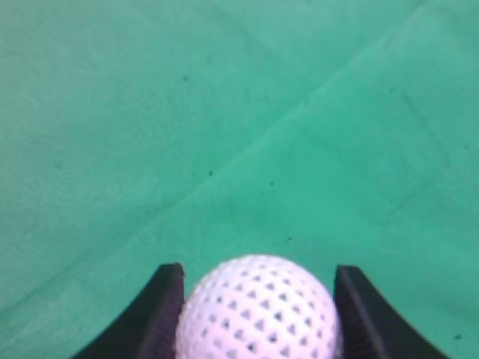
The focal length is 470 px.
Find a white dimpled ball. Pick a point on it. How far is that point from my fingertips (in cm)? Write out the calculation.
Where the fingertips would meet: pixel (262, 301), depth ≈ 12.0 cm
White dimpled ball: pixel (258, 341), depth ≈ 9.0 cm
Forward = object depth − fingertip depth = 9.0 − 12.0 = -3.0 cm
Right of the fingertips ≈ -0.1 cm
Down from the fingertips ≈ 0.0 cm
Straight-line distance = √(forward² + right² + down²) = √((-3.0)² + (-0.1)² + 0.0²) = 3.0 cm
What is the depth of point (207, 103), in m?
0.140
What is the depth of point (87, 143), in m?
0.135
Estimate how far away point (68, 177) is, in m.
0.136
